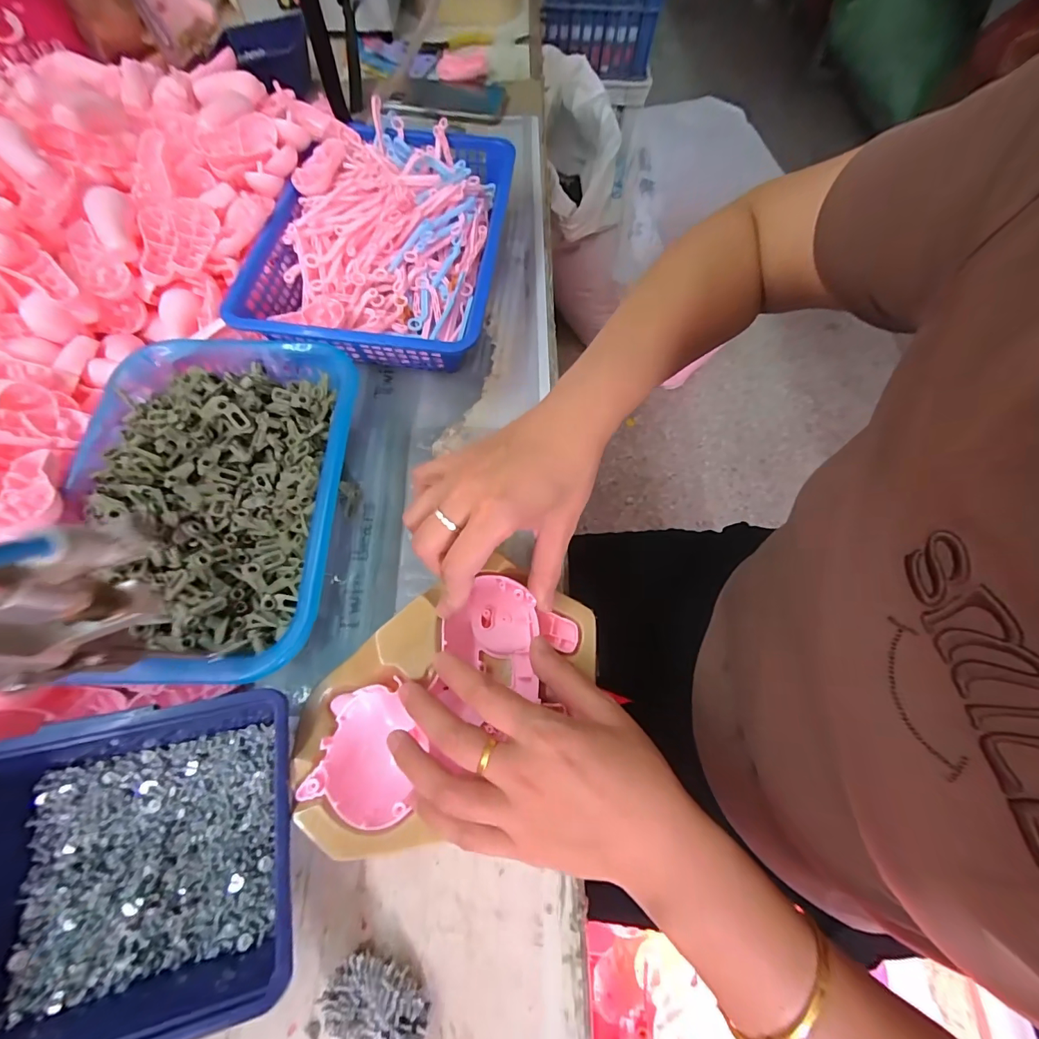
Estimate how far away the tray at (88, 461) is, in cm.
31.5
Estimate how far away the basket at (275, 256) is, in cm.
42.6
